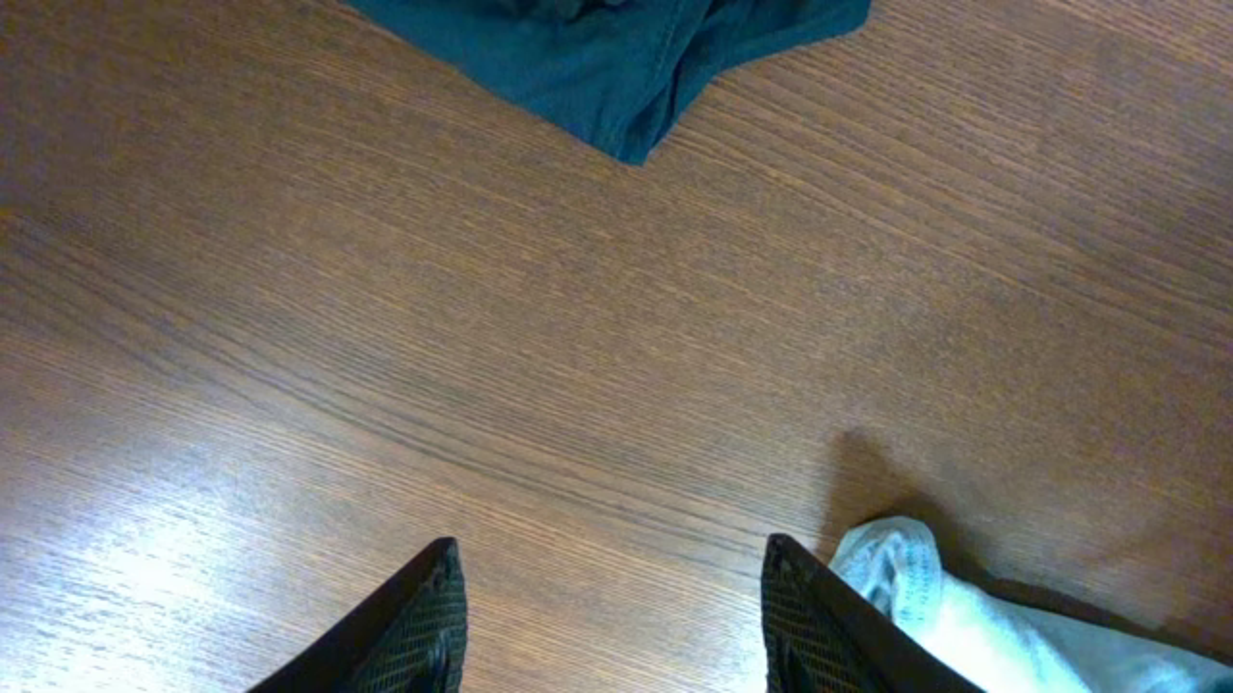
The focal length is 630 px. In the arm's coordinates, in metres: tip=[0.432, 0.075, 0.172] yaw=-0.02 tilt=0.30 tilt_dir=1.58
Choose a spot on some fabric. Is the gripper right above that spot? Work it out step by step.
Fabric: at (602, 64)
Going straight down, the gripper lands at: (620, 360)
Offset right in the picture: about -0.008 m
Offset up in the picture: about 0.111 m
Picture right, in the arm's axes = (cos(yaw), sin(yaw)) = (cos(-0.02), sin(-0.02)) = (1.000, -0.020)
Picture up, in the arm's axes = (-sin(yaw), cos(yaw)) = (0.020, 1.000)
Move = offset right * picture right + offset up * picture up = -0.008 * (1.000, -0.020) + 0.111 * (0.020, 1.000) = (-0.006, 0.111) m
Target = tip + move = (0.432, 0.075) + (-0.006, 0.111) = (0.426, 0.186) m
Distance to move = sqrt((-0.006)^2 + 0.111^2) = 0.111 m
Lined up (within 0.02 m)? 0.111 >= 0.02, so no
